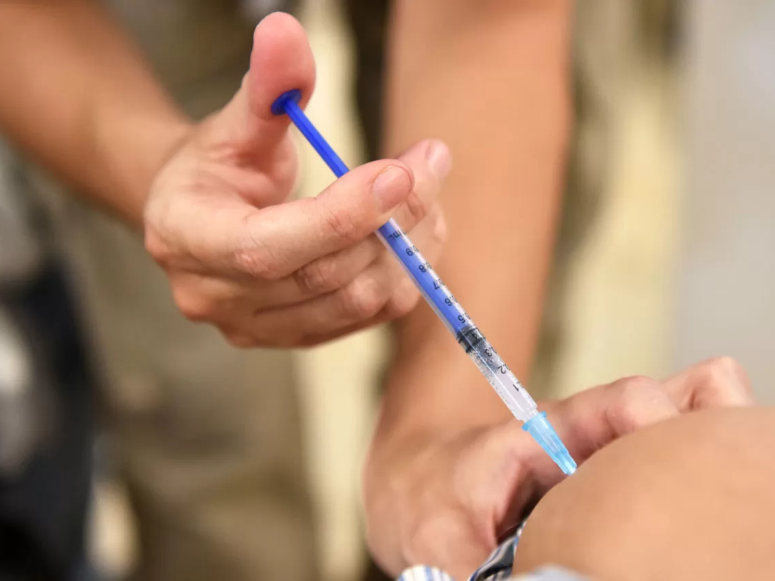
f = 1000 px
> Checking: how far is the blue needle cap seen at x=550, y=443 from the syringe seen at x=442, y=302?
4.6 cm
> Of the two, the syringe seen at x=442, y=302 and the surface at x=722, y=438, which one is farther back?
the syringe seen at x=442, y=302
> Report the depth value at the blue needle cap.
24.4 cm
